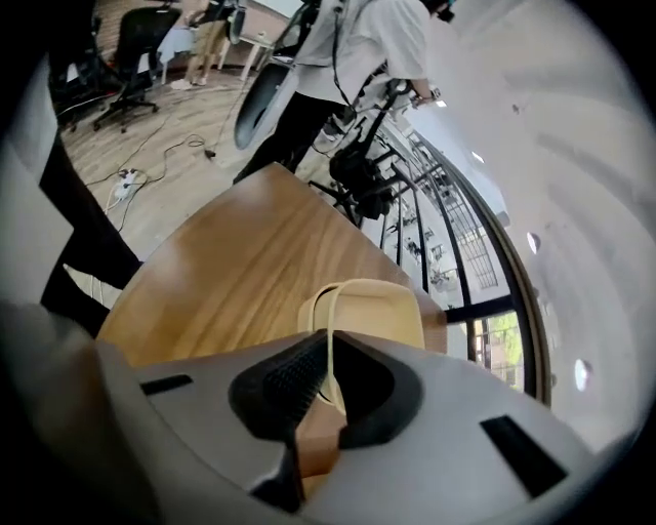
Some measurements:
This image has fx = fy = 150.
distance camera pixel [256, 278]
Give it in mm. Roughly is fine. Answer in a sentence.
Pixel [256, 278] is at a depth of 183mm.
What depth would a depth sensor at the camera report for pixel [435, 306] in mm? Roughly is fine. Answer in a sentence.
In this image, the depth of pixel [435, 306] is roughly 427mm.
Estimate how far pixel [256, 278] lies from pixel [435, 306] in the physical scene. Give it in mm. Roughly is fine. Answer in a sentence.
Measured point to point, pixel [435, 306] and pixel [256, 278] are 510mm apart.
